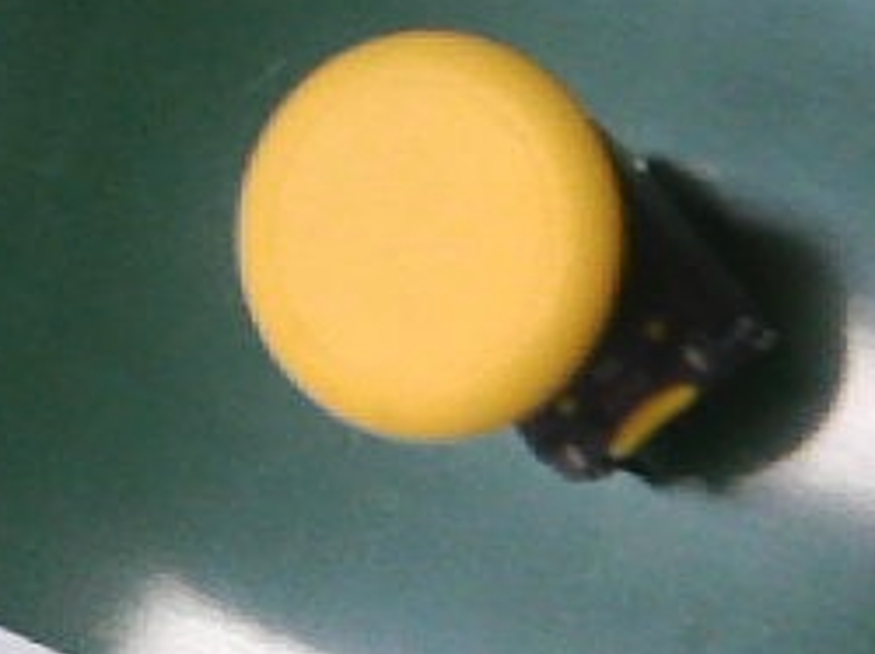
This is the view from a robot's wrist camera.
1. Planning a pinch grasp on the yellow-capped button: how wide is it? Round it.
4 cm
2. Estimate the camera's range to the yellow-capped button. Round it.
16 cm
